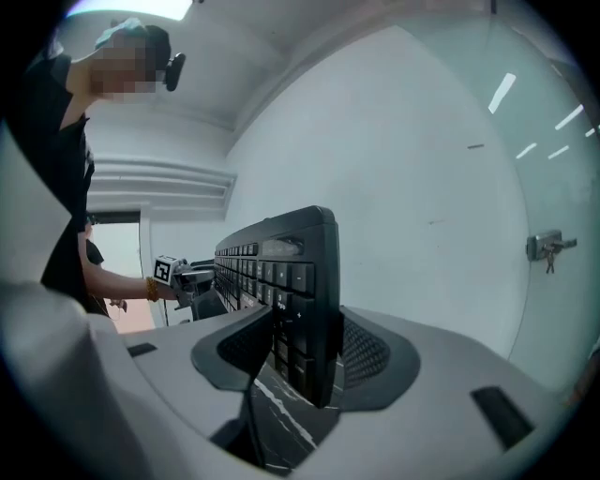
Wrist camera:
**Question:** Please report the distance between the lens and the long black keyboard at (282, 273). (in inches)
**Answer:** The long black keyboard at (282, 273) sits about 3.9 inches away.

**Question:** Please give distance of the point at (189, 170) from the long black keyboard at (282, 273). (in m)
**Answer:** My estimate is 1.681 metres.

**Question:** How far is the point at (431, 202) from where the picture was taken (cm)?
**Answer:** It's roughly 46.1 centimetres from the lens.

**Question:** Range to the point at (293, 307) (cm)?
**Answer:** Approximately 8.9 centimetres.

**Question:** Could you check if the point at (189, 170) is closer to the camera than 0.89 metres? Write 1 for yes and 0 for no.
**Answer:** 0

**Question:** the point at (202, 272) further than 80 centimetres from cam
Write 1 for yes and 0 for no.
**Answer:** 0

